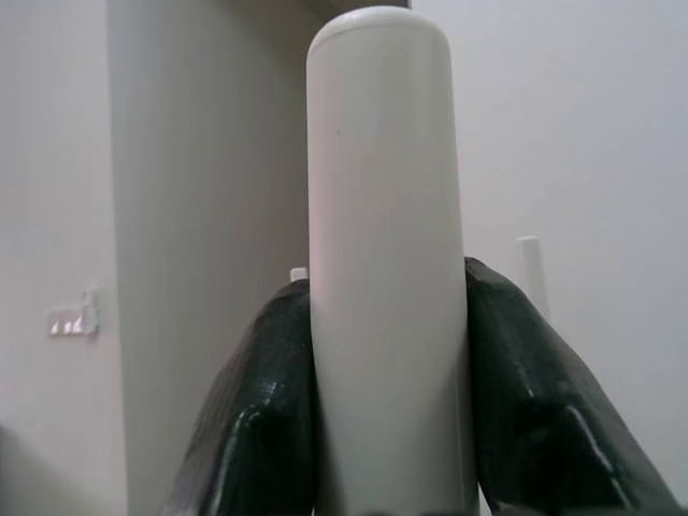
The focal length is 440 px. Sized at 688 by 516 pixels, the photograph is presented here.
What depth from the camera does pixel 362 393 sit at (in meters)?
0.07

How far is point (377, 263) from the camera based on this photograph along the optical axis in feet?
0.22

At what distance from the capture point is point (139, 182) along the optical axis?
83.4 cm

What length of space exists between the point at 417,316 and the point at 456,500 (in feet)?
0.10

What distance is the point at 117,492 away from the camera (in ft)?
2.56

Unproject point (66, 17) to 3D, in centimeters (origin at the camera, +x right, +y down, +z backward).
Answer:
(-53.3, -44.7, -83.5)

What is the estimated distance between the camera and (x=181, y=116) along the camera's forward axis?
0.90m

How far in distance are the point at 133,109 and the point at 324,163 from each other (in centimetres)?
89.4

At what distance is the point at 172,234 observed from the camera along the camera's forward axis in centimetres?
86.5

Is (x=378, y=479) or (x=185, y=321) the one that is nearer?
(x=378, y=479)

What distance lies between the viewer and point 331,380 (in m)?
0.07

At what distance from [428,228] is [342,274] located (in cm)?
1.6

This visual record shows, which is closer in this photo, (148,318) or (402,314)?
(402,314)

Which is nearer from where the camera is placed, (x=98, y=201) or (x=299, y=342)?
(x=299, y=342)

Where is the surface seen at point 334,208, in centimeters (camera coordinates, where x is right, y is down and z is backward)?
(-0.1, -0.7, -7.2)

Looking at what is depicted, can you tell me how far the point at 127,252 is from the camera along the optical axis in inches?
31.99

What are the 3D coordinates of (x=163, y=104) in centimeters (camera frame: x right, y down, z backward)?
(-36.1, -29.3, -87.3)

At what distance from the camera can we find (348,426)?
0.219 feet

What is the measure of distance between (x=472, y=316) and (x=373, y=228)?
22mm

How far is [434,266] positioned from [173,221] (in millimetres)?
876
